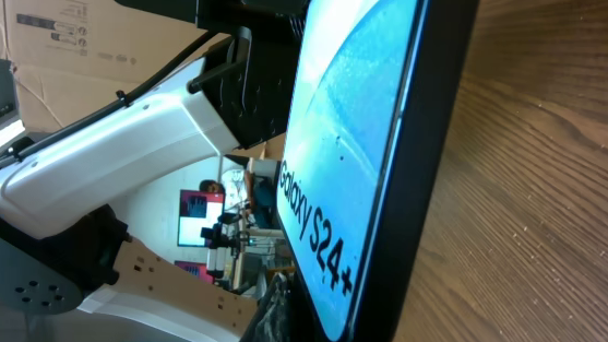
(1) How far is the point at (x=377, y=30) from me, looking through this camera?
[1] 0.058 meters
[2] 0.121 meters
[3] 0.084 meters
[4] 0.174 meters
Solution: [1]
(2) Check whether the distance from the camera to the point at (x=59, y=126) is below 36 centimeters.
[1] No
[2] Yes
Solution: [1]
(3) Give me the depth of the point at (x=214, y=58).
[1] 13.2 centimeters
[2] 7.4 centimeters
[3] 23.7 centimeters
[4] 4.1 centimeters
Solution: [3]
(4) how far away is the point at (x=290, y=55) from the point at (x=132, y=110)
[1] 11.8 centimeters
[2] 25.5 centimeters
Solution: [1]
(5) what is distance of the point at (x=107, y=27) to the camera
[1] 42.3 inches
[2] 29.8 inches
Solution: [2]
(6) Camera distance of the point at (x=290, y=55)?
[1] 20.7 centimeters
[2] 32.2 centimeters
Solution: [1]
